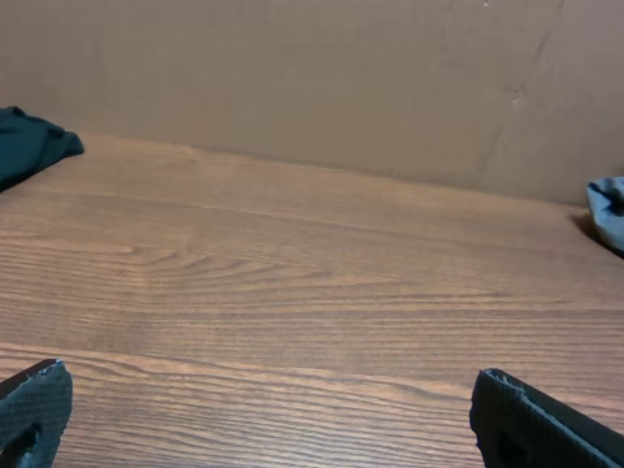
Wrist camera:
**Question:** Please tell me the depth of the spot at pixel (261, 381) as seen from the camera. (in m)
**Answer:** 0.285

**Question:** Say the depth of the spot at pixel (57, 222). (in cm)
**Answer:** 37.4

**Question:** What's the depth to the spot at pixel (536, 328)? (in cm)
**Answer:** 41.1

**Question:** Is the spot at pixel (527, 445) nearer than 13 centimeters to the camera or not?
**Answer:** Yes.

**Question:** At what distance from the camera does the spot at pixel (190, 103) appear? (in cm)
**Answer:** 55.9

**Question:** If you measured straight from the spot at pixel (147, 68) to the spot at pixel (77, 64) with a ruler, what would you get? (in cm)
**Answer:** 8.9

